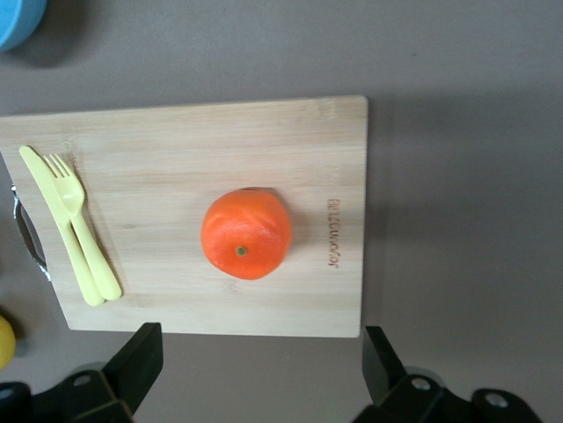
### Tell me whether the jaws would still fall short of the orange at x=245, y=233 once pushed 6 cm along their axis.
Yes.

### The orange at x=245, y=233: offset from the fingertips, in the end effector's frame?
Left: 1.9 cm, up: 4.0 cm, forward: 9.8 cm.

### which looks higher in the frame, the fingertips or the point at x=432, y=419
The fingertips.

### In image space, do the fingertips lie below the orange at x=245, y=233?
Yes.

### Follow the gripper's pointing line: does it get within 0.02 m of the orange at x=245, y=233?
No.

